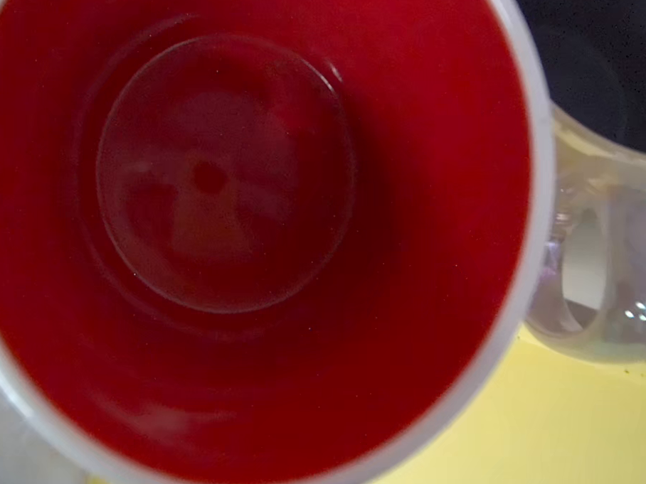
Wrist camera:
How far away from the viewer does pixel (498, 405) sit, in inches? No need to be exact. 9 inches
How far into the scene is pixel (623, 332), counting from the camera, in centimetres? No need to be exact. 14 centimetres
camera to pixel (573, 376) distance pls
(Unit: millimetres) 224 millimetres
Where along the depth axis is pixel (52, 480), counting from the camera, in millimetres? 242 millimetres
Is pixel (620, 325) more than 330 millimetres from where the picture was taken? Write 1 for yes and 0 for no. 0
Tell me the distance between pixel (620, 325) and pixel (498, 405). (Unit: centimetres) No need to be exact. 10 centimetres
